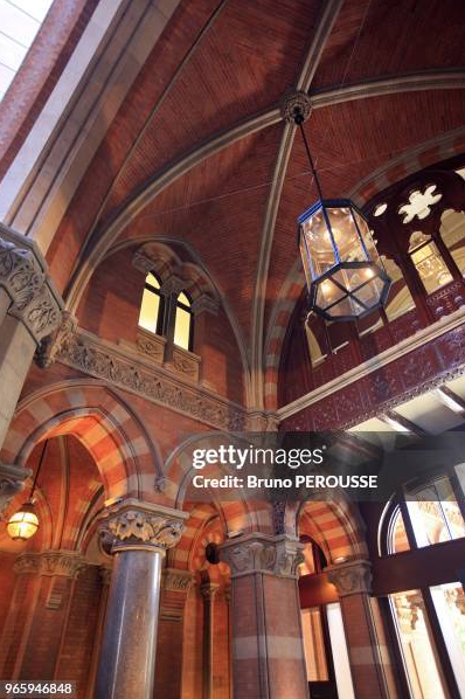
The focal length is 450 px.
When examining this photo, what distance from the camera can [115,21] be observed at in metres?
4.91

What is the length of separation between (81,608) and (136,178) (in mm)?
8797

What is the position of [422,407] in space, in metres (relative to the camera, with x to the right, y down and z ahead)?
(2.98, 0.91, 7.06)

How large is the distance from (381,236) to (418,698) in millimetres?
7451

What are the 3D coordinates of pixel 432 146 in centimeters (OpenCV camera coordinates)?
(352, -355, 785)

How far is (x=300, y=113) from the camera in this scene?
24.4 feet

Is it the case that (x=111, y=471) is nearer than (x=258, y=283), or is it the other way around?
(x=111, y=471)

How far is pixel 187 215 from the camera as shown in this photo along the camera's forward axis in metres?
8.66

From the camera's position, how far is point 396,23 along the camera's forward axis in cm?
696

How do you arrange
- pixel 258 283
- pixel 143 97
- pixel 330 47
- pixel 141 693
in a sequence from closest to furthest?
pixel 141 693
pixel 143 97
pixel 330 47
pixel 258 283

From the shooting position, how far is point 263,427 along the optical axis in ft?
26.4

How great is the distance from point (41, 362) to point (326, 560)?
7.04 meters

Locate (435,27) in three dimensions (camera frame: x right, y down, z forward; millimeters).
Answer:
(3158, -5012, 6962)

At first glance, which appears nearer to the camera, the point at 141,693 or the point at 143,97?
the point at 141,693

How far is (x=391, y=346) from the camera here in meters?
6.70

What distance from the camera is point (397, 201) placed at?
8.12 m

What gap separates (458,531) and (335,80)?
7.66 m

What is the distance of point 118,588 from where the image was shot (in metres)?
5.18

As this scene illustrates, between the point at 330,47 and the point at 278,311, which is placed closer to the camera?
the point at 330,47

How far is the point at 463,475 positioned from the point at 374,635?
3050 millimetres

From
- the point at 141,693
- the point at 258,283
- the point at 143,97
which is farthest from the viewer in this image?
the point at 258,283

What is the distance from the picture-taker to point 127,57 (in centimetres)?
512

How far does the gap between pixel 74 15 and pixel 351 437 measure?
695 cm
